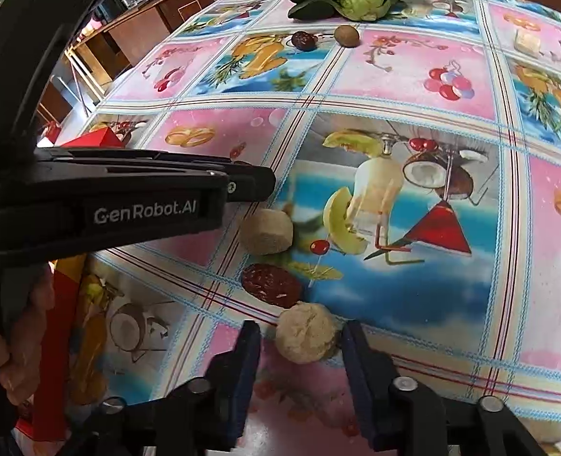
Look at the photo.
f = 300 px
viewer distance to the spot at (x=376, y=8):
237 millimetres
depth at the spot at (x=475, y=336):
104 millimetres
camera depth of the spot at (x=173, y=285):
161 millimetres
camera range to the spot at (x=174, y=385):
131 millimetres
est. distance the spot at (x=376, y=8) to the spot at (x=174, y=385):
365 millimetres
